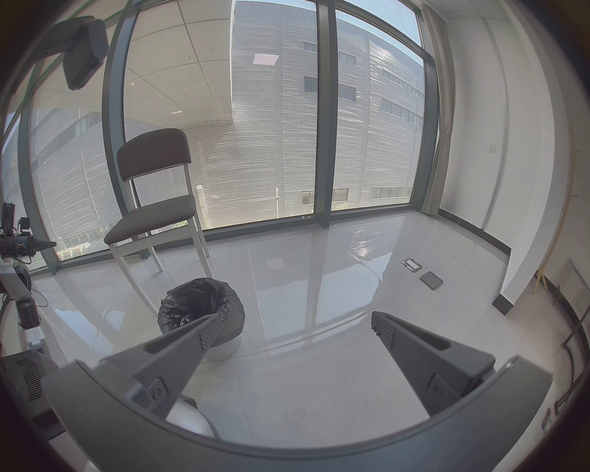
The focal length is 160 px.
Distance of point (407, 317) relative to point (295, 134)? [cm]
134.3 cm
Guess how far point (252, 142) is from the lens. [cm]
100.2 cm
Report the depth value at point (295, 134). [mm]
1068 mm
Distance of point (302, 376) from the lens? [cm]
42.5 cm
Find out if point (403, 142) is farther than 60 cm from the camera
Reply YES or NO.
YES
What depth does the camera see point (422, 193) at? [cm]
169.6 cm
